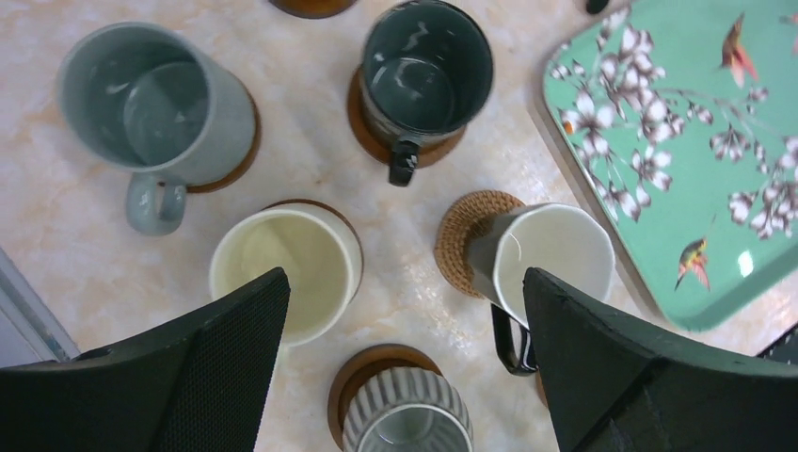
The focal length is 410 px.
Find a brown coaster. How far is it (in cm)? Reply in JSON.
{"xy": [483, 204], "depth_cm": 37.1}
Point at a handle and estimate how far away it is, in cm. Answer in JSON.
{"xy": [153, 221], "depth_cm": 26.9}
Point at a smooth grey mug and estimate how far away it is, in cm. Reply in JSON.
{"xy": [159, 110], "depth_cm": 32.9}
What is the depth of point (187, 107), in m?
0.334
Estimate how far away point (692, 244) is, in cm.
40.0
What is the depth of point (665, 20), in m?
0.391
